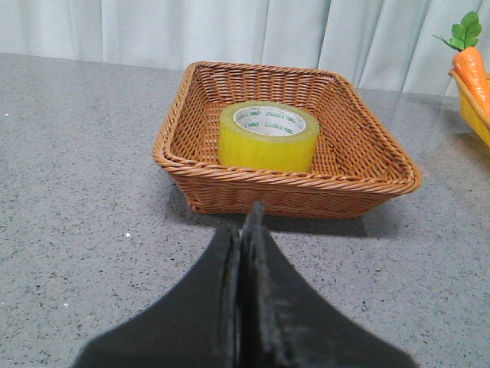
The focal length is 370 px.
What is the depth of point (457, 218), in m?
0.405
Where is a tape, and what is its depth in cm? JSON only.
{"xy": [268, 137], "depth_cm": 37.9}
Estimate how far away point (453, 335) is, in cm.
27.2
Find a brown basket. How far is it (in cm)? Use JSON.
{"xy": [367, 171], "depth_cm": 40.8}
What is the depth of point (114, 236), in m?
0.324
